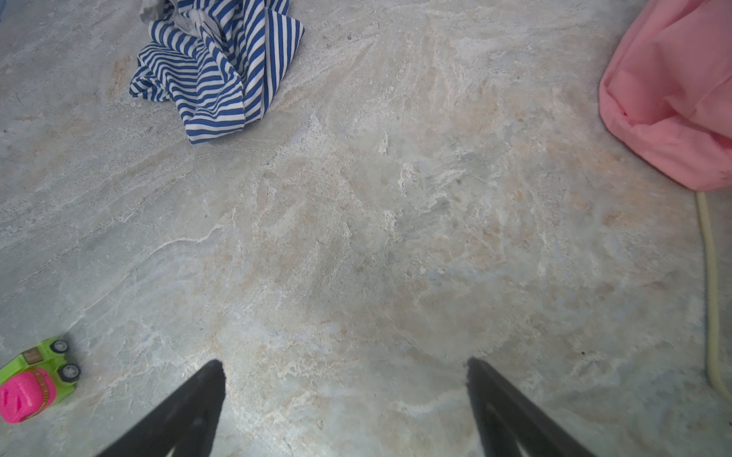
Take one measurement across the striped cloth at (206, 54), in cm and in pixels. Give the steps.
True span ≈ 16.0 cm
Opposite edges: (149, 25), (276, 89)
Apparent span = √((276 - 149)² + (89 - 25)²) = 142 px
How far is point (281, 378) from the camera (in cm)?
20.6
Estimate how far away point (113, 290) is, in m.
0.230
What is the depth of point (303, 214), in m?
0.243
